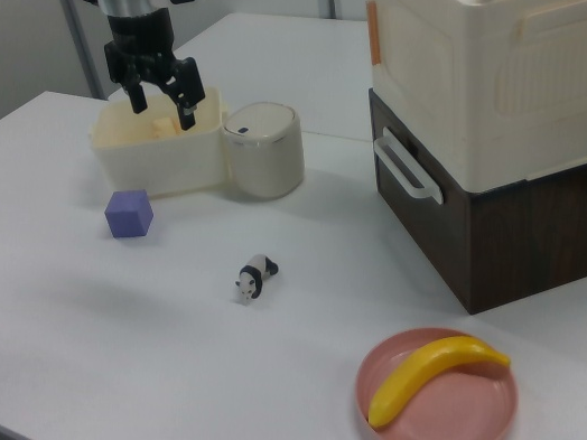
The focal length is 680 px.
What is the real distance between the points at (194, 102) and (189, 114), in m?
0.031
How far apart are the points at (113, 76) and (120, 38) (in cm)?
11.1
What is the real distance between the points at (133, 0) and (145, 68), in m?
0.103
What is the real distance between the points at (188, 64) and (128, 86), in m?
0.123
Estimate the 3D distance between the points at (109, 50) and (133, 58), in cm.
4.4
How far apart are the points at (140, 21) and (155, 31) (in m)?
0.021
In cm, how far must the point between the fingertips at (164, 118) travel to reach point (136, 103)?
4.6
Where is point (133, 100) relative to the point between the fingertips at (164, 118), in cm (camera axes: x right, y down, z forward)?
-4.2, -2.5, 0.2
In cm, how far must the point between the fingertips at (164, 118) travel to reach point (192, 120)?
5.6
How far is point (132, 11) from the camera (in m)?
0.804
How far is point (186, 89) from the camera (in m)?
0.858
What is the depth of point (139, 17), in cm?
84.1
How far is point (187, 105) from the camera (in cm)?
87.6
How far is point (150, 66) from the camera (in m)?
0.872
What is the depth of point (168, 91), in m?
0.875
